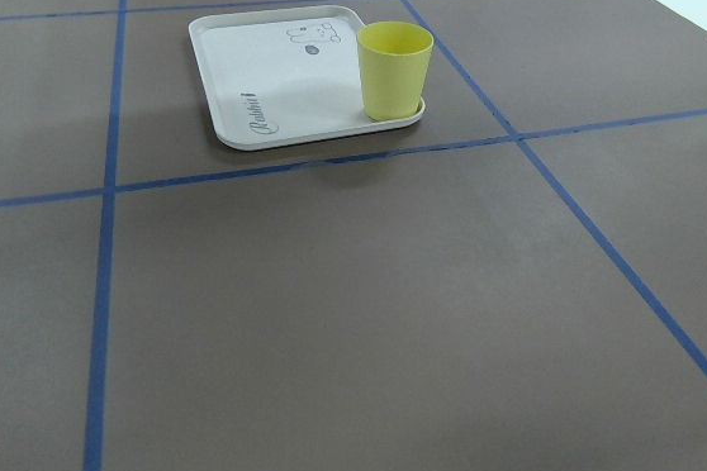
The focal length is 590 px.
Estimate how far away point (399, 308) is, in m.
0.431
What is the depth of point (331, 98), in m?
0.654
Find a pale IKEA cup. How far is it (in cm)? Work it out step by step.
Pixel: (383, 67)
Edges: (395, 22), (395, 118)
Span in pixels = 118 − 22 = 96 px
True span ≈ 10.0 cm
Depth = focal length × true span ÷ span in pixels = 590 × 10.0 ÷ 96 = 61.5 cm
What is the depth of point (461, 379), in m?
0.388
